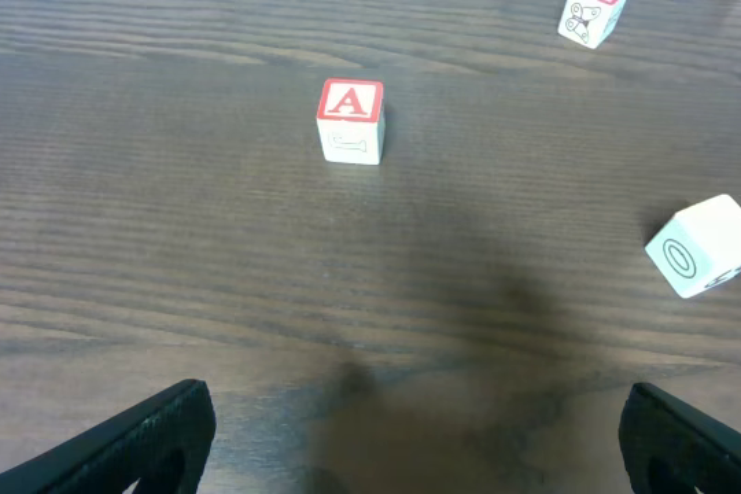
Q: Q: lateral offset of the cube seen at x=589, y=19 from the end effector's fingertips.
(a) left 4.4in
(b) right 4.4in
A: (b) right 4.4in
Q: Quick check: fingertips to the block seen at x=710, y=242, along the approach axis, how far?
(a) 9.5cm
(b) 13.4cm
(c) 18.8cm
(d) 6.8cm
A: (a) 9.5cm
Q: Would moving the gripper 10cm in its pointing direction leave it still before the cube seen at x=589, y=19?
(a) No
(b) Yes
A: (b) Yes
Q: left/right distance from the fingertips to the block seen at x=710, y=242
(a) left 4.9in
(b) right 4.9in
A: (b) right 4.9in
